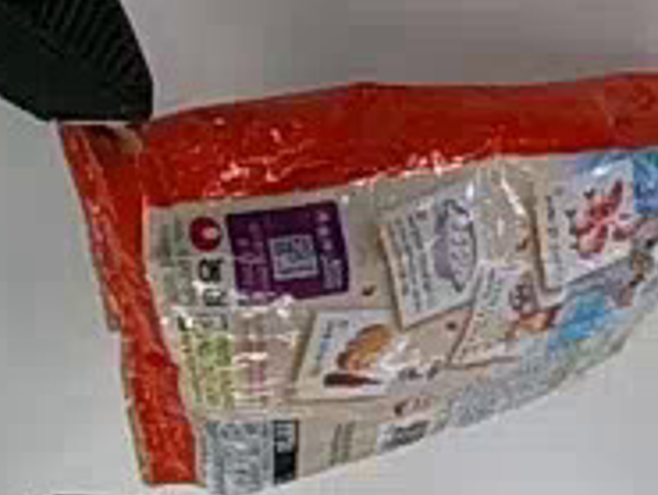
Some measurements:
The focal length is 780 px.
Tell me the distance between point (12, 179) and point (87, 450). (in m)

about 0.130 meters

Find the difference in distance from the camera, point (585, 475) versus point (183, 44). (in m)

about 0.113 meters

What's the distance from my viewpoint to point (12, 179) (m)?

about 0.316 meters

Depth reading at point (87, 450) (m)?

about 0.368 meters

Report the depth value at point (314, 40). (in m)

about 0.314 meters

